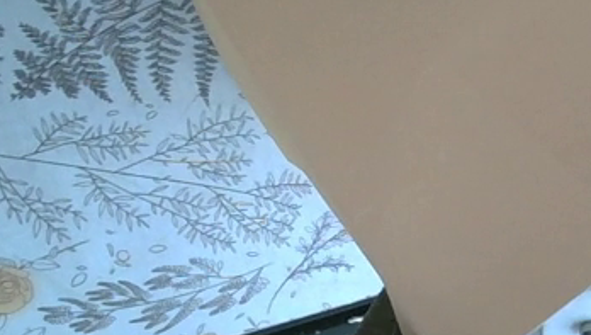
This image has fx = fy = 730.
### How far does the camera sit from the spot at (x=45, y=62)? In metres, please. Leave out the unit.
0.347

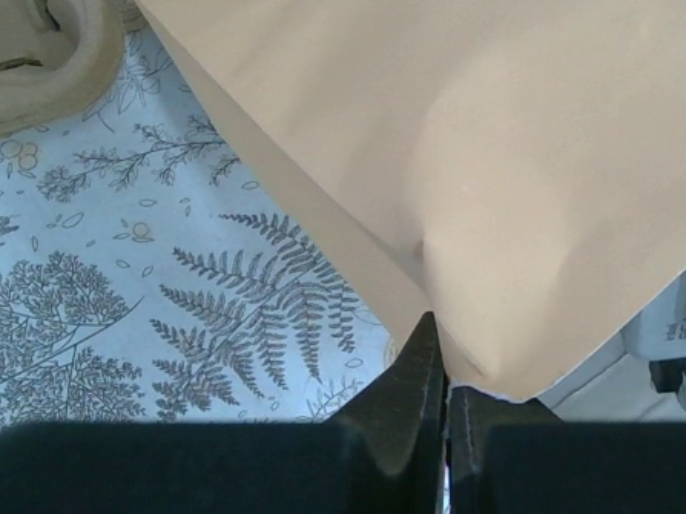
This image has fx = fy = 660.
### How far does the camera sit from the spot at (x=149, y=266)? In metres, please. Leave out the unit.
0.359

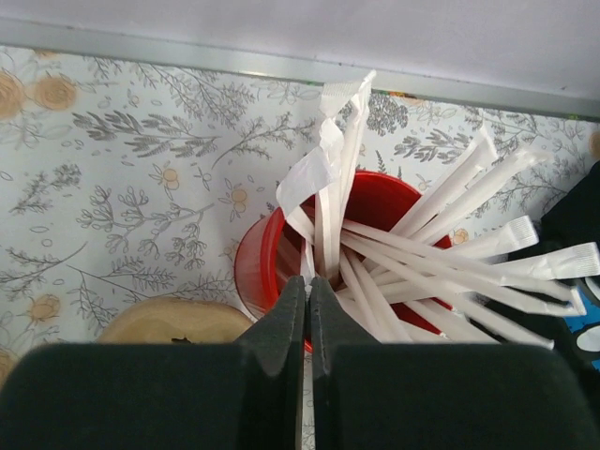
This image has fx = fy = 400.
### How far does the camera sit from the spot at (x=304, y=48)? In metres, please. Leave out the unit.
0.367

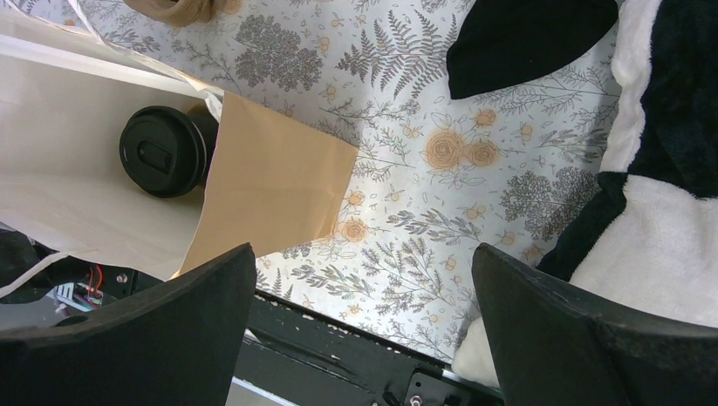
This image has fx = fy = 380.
### How far does the camera sit from the spot at (x=641, y=285)? In metres, please. Leave out the unit.
0.243

